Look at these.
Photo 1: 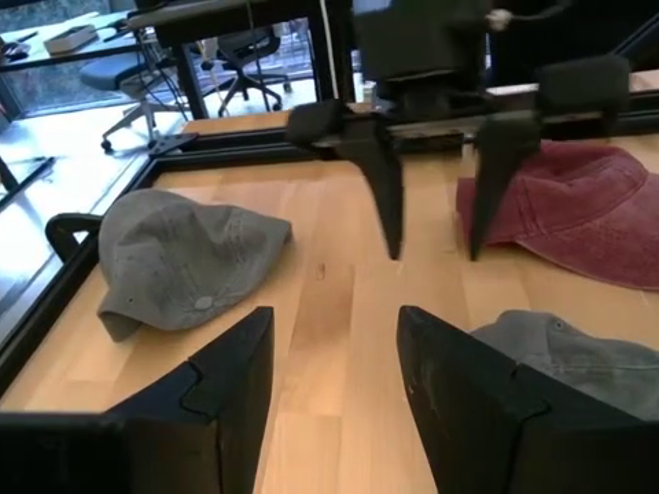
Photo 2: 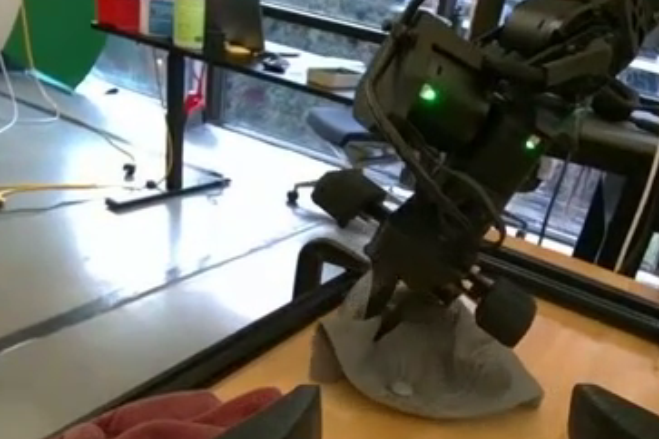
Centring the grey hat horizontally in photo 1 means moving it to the right.
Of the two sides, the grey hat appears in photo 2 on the right.
